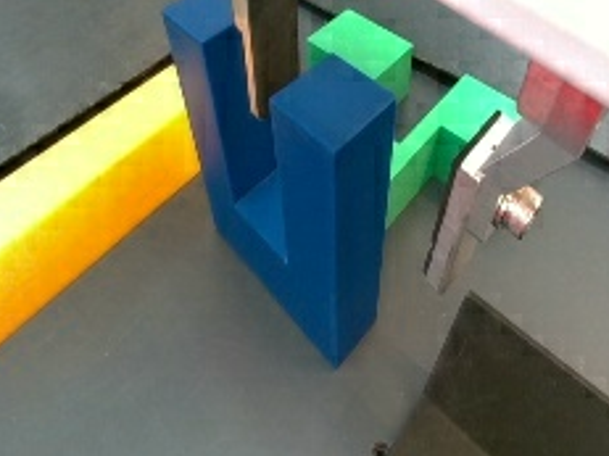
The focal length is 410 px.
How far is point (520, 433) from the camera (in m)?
0.16
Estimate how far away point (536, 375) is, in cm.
15.9
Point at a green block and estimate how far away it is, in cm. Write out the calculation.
Pixel: (373, 51)
Endpoints: (317, 32), (410, 70)
Span in the image = sqrt((410 - 317)^2 + (70 - 32)^2) = 100 px
Real span: about 6.8 cm
Distance from the camera = focal length * real span / span in the image = 410 * 6.8 / 100 = 27.9 cm
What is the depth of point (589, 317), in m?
0.21
